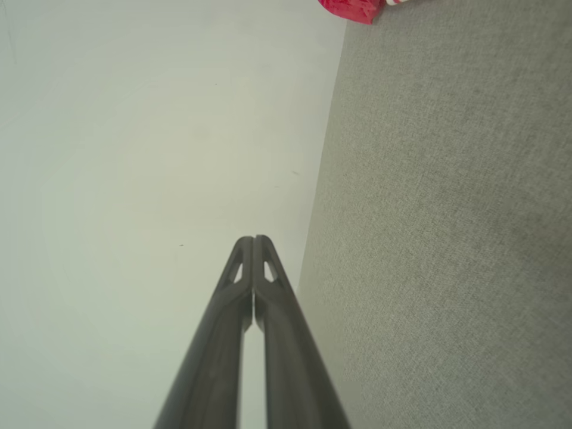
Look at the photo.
more remote of the surface at (50, 182) and the surface at (556, 258):
The surface at (50, 182)
the surface at (264, 35) z distance from camera:
51 cm
line length the surface at (556, 258) to the surface at (142, 300):
66 cm
